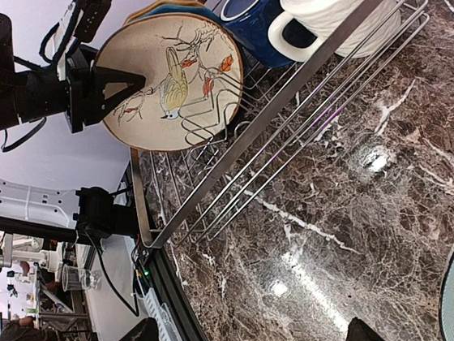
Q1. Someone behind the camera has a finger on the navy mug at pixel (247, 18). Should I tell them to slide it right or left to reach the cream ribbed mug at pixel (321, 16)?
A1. right

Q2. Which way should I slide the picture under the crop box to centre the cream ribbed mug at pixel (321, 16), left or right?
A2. left

